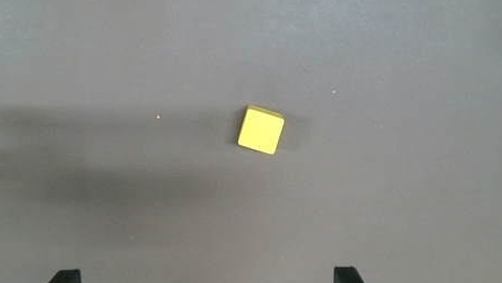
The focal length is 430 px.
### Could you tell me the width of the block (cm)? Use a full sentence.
The real-world width of the block is close to 4.9 cm.

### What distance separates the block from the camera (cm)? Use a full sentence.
The distance between the lens and the block is 55.9 cm.

